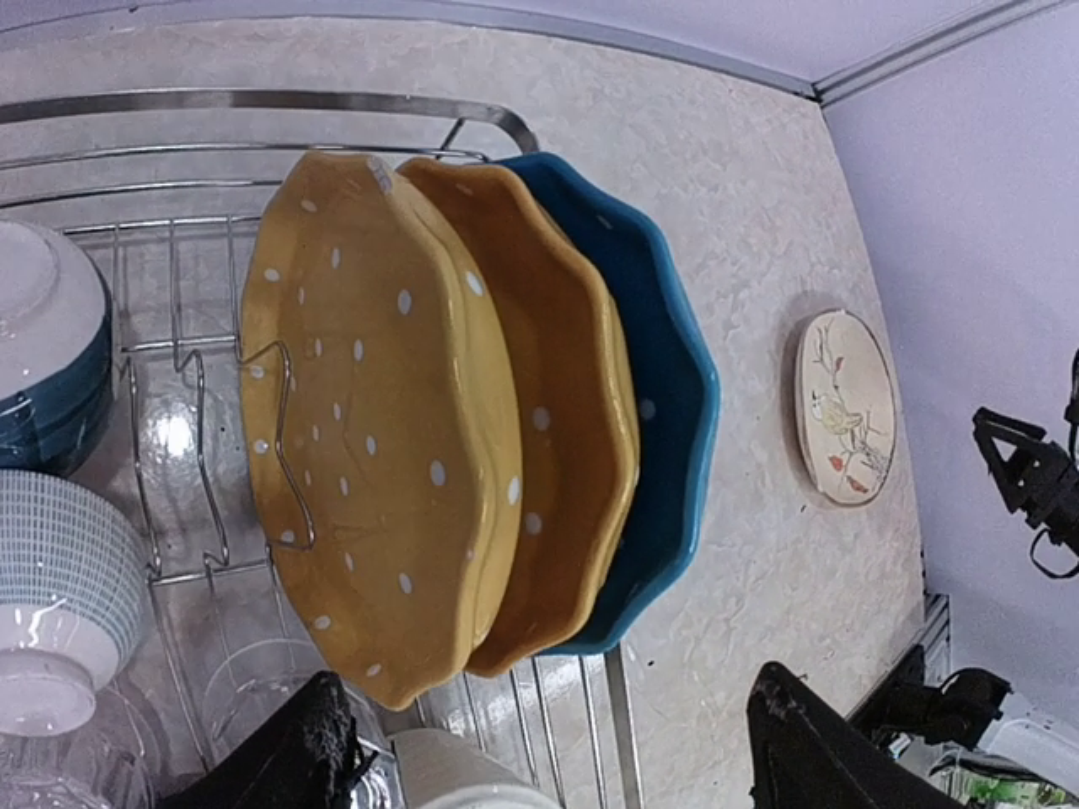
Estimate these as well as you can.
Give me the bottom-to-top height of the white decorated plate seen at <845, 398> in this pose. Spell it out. nineteen millimetres
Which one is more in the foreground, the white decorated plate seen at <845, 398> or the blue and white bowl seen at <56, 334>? the blue and white bowl
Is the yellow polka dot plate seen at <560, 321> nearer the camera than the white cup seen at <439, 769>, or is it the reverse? the yellow polka dot plate
